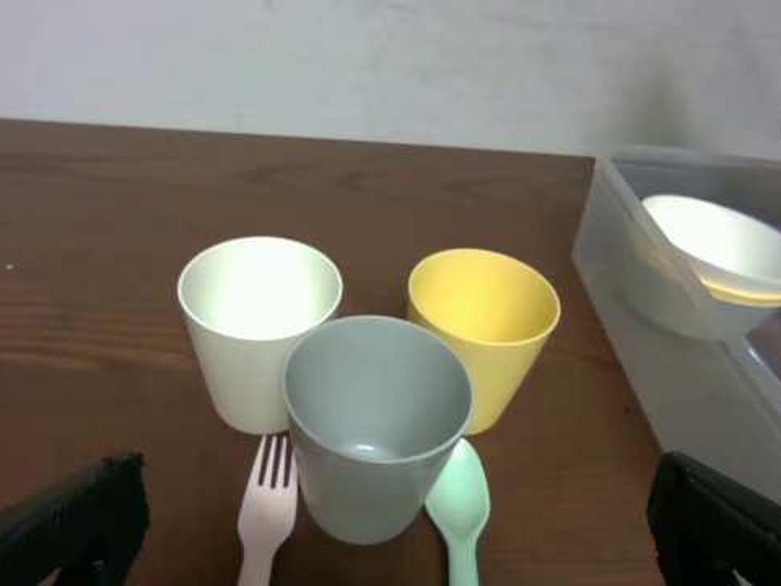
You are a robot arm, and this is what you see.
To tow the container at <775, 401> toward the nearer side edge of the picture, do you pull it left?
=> No.
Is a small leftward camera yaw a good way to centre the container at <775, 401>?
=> No.
